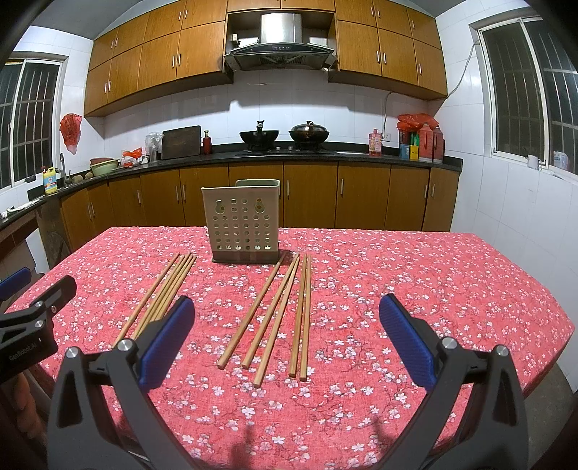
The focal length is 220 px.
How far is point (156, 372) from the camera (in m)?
0.06
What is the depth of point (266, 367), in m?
0.20
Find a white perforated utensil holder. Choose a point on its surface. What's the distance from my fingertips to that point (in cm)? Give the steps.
Where the fingertips would meet: pixel (290, 296), depth ≈ 12.9 cm
White perforated utensil holder: pixel (241, 214), depth ≈ 37.1 cm
Ahead = object depth - fingertip depth = 37.1 - 12.9 = 24.2 cm
Right of the fingertips ≈ -8.0 cm
Down from the fingertips ≈ -7.2 cm
Total distance = √(ahead² + right² + down²) = √(24.2² + (-8.0)² + (-7.2)²) = 26.5 cm
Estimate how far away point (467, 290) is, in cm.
29.7
